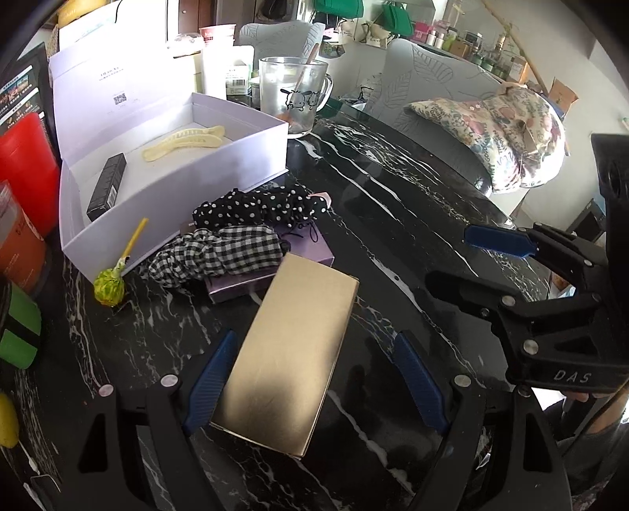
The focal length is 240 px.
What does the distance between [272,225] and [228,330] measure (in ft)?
0.296

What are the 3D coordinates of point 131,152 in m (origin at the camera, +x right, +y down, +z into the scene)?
(-0.267, -0.166, 0.249)

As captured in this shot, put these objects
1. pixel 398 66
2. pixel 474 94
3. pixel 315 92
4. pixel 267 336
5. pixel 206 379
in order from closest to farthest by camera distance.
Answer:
pixel 206 379 → pixel 267 336 → pixel 315 92 → pixel 474 94 → pixel 398 66

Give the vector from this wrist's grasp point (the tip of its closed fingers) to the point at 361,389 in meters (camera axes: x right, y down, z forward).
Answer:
(0.031, 0.042, 0.004)

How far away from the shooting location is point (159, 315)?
142 mm

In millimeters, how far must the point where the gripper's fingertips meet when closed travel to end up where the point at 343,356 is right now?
34

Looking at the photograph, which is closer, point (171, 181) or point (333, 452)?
point (333, 452)

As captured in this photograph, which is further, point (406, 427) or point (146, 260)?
point (146, 260)

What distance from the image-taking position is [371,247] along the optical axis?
0.200m

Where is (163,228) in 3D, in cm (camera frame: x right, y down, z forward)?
(-12.1, -3.0, 16.6)

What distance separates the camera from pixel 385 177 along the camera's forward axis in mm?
268

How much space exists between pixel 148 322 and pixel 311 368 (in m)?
0.120

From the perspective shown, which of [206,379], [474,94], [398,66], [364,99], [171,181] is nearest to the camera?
[206,379]

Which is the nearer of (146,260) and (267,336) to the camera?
(267,336)

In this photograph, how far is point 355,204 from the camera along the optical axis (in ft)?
0.752

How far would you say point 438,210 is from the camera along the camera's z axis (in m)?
0.248

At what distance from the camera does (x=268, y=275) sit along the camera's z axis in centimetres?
15.3

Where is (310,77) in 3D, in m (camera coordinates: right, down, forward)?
(-0.003, -0.220, 0.219)

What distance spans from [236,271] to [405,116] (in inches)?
21.76

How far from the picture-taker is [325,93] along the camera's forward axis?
29.8cm

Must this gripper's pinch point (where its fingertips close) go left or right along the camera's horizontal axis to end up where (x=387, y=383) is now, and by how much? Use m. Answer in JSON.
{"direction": "right", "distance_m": 0.048}

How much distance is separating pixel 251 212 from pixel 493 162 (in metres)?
0.464

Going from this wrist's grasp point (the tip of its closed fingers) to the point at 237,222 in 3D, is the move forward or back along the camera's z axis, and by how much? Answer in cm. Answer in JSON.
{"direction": "forward", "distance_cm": 3.1}

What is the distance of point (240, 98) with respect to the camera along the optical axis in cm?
39.4

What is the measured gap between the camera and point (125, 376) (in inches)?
4.44

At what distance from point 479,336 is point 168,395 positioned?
0.214 meters

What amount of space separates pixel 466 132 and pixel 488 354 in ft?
1.342
